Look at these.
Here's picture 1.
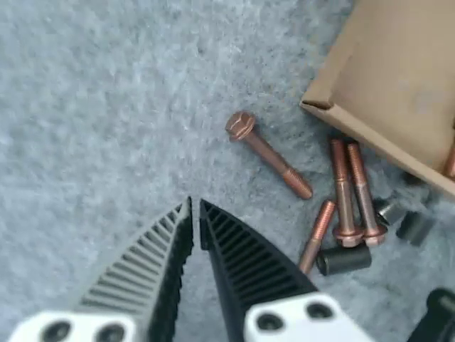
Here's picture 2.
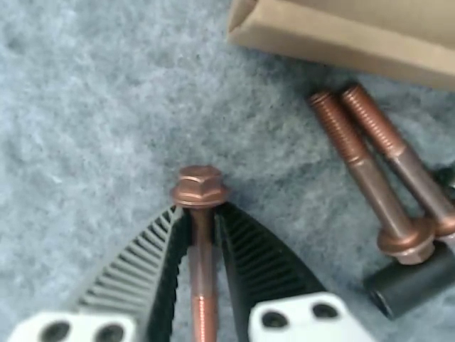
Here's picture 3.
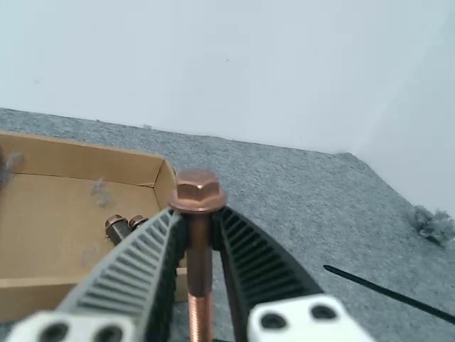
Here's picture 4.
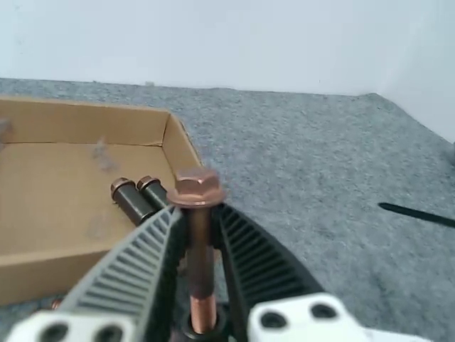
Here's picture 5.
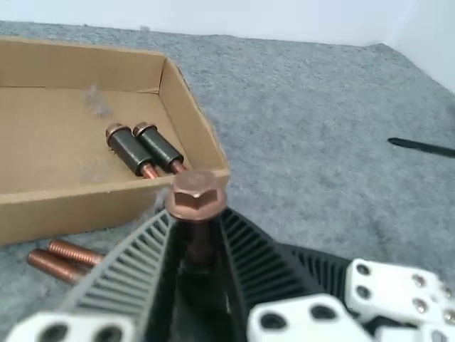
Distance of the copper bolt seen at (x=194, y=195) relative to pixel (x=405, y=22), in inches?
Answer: around 24.1 inches
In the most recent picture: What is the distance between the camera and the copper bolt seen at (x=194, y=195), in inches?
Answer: around 4.4 inches
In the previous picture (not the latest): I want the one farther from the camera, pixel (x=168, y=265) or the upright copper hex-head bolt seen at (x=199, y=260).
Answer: the upright copper hex-head bolt seen at (x=199, y=260)
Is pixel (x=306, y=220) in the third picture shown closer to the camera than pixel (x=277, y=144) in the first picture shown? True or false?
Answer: false
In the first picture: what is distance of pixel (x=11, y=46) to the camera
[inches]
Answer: around 6.7 inches
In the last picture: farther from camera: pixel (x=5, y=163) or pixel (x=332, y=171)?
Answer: pixel (x=332, y=171)
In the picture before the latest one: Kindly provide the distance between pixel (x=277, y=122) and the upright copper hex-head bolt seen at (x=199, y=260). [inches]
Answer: around 12.4 inches
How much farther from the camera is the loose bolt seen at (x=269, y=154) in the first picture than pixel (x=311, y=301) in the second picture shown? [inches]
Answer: 4.4 inches
